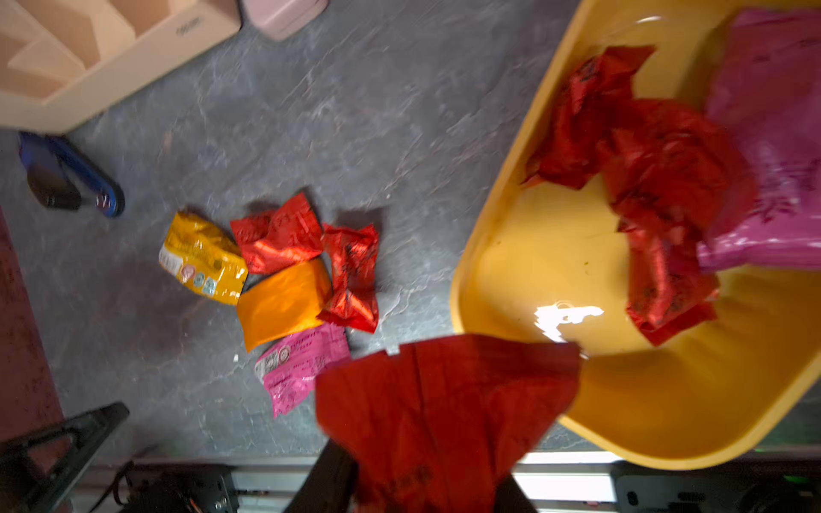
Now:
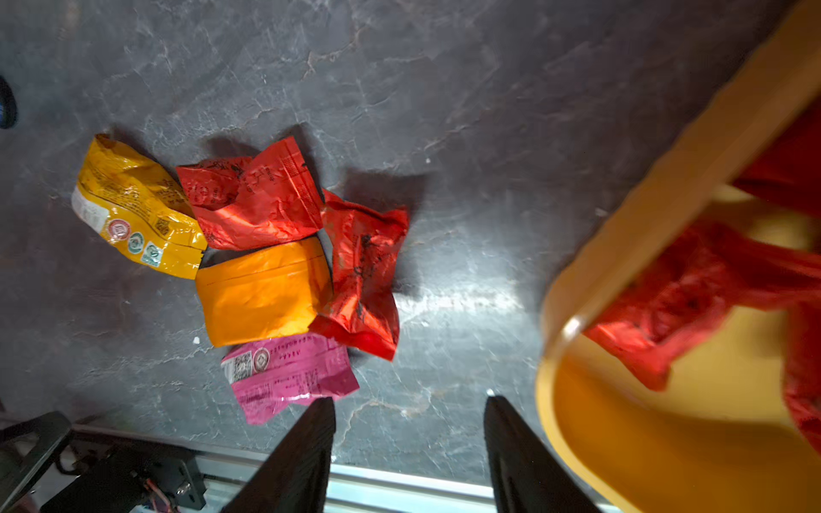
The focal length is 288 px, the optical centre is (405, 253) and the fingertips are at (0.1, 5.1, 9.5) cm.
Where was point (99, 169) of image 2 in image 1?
[179, 231]
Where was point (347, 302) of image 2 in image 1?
[341, 297]
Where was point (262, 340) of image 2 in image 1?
[285, 336]
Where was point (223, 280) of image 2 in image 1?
[258, 296]
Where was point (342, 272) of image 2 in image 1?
[338, 278]
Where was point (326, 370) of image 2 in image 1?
[331, 356]
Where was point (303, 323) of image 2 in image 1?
[313, 318]
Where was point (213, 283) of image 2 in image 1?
[251, 300]
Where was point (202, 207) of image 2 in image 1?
[245, 243]
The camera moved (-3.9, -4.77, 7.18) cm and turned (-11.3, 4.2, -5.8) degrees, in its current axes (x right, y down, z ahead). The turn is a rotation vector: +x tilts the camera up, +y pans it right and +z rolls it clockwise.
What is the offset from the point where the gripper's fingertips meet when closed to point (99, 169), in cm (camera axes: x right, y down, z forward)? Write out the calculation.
Same point in image 1: (179, 231)
Lens distortion: small
Corrected for the turn = (179, 231) rotated by (11.3, -4.2, 5.8) degrees = (138, 142)
Shift in x = 138 − 99 = 39 px
Pixels from centre = 138 − 405 = -267 px
Depth = (focal length × move right − pixels from centre × move ahead) ÷ shift = (288 × (-3.9) − (-267) × 7.18) ÷ 39 = (-1123.2 − (-1917.06)) ÷ 39 = 793.86 ÷ 39 = 20.4 cm
Right of the camera ≈ -21.8 cm
Down from the camera ≈ -5.5 cm
Offset = (right, down, depth) − fingertips = (-21.8, -5.5, 20.4) − (0.1, 5.1, 9.5) = (-21.9, -10.6, 10.9) cm
Between the fingers? no
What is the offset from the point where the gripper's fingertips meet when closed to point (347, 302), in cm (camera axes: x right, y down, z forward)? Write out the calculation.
Same point in image 1: (341, 297)
Lens distortion: small
Corrected for the turn = (341, 297) rotated by (11.3, -4.2, 5.8) degrees = (318, 232)
Shift in y = 232 − 302 = -70 px
Pixels from centre = 232 − 253 = -21 px
Depth = (focal length × move down − pixels from centre × move ahead) ÷ shift = (288 × (-4.77) − (-21) × 7.18) ÷ (-70) = (-1373.76 − (-150.78)) ÷ (-70) = -1222.98 ÷ (-70) = 17.5 cm
Right of the camera ≈ -3.5 cm
Down from the camera ≈ 2.8 cm
Offset = (right, down, depth) − fingertips = (-3.5, 2.8, 17.5) − (0.1, 5.1, 9.5) = (-3.6, -2.3, 8.0) cm
Between the fingers? no
